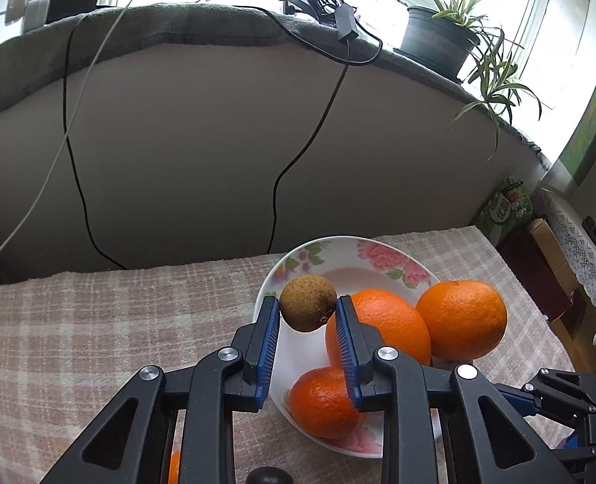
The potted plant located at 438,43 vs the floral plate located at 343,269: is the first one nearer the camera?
No.
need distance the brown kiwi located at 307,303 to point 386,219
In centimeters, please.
About 43.2 centimeters.
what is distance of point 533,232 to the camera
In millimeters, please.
About 552 millimeters.
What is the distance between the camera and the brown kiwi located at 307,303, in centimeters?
About 11.5 centimeters.
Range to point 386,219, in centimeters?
About 50.5 centimeters.
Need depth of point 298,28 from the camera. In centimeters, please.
About 19.8 centimeters.
